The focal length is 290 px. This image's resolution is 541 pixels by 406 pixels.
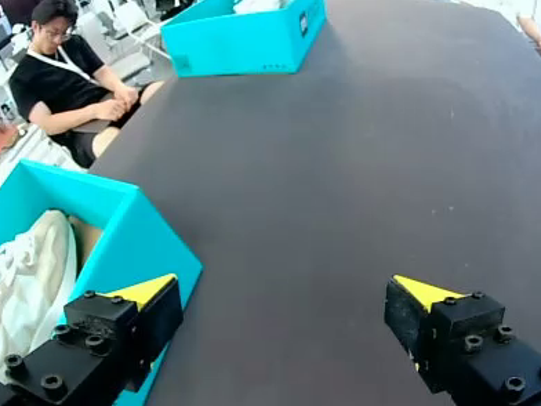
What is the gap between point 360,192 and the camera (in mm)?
345

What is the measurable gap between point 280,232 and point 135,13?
9.877 ft

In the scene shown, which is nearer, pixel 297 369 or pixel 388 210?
pixel 297 369

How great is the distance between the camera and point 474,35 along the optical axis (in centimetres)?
54.7

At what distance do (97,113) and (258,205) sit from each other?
0.975 metres

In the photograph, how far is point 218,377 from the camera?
0.248 m

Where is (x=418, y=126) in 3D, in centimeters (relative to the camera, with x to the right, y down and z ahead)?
(22.4, -11.1, 38.9)

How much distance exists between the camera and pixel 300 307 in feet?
0.915

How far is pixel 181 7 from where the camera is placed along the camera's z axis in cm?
242.6

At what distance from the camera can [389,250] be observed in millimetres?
293

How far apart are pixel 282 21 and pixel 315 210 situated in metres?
0.353

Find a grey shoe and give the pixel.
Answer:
(20,282)

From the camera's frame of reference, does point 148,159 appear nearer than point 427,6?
Yes

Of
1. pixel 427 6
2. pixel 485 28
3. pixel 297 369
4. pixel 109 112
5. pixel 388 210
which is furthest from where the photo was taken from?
pixel 109 112

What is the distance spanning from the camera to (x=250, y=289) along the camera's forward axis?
0.987ft

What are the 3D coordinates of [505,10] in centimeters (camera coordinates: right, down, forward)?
(117.2, -91.9, 84.6)

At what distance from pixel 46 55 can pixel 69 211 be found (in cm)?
107.2

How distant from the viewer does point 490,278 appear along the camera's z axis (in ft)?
0.787
